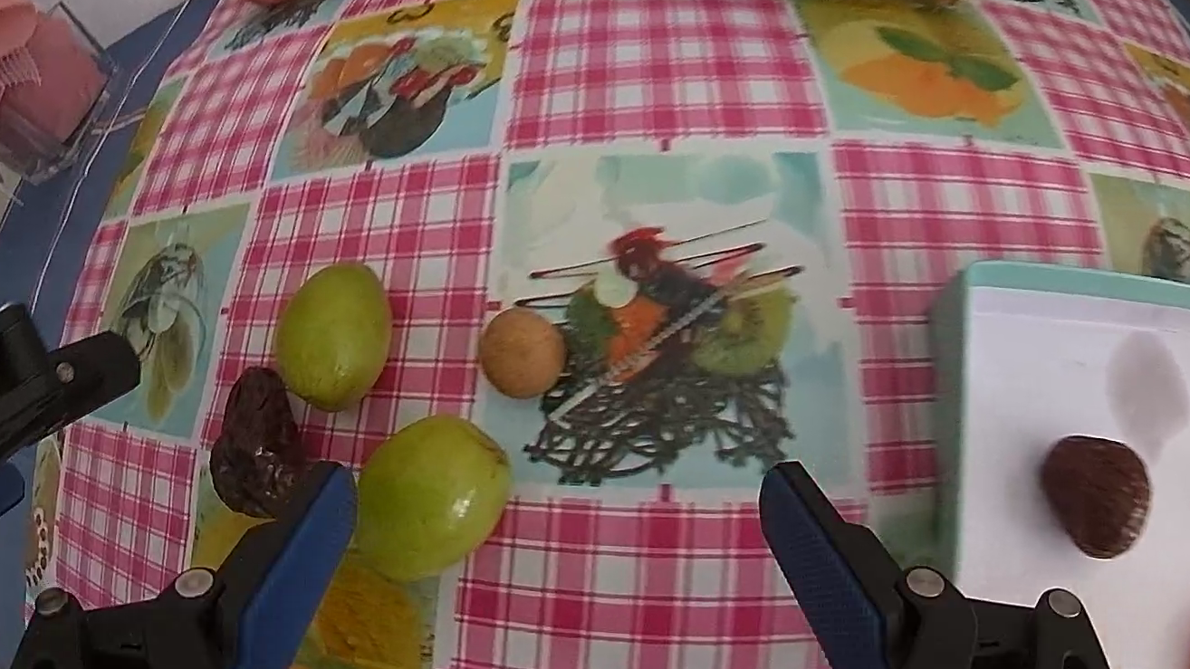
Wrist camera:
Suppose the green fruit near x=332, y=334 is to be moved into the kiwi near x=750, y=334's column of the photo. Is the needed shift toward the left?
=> No.
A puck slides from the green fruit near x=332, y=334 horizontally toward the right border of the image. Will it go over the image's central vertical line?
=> Yes.
